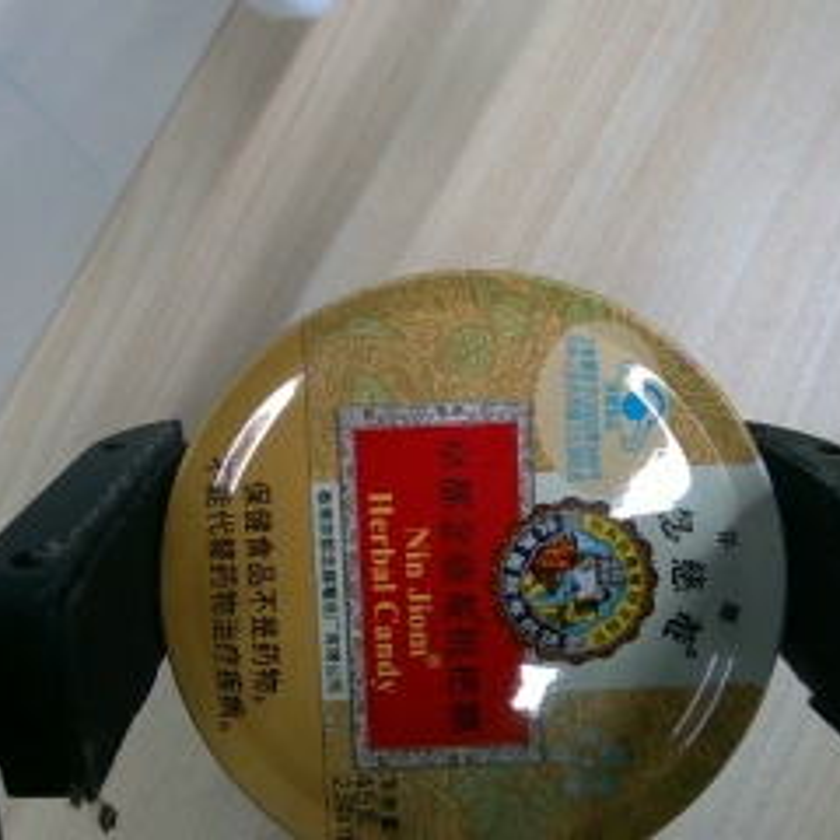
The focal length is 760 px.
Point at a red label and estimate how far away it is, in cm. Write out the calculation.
Location: (435, 470)
Opposite edges: (436, 429), (444, 747)
Span in the image = sqrt((444 - 436)^2 + (747 - 429)^2) = 318 px
Physical span ≈ 3.3 cm
Distance = focal length * physical span / span in the image = 760 * 3.3 / 318 = 7.9 cm
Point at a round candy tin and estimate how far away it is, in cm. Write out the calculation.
Location: (477, 547)
Opposite edges: (166, 554), (782, 554)
Span in the image = 782 - 166 = 616 px
Physical span ≈ 6.4 cm
Distance = focal length * physical span / span in the image = 760 * 6.4 / 616 = 7.9 cm
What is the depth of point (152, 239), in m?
0.16
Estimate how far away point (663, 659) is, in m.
0.08
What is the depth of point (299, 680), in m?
0.08
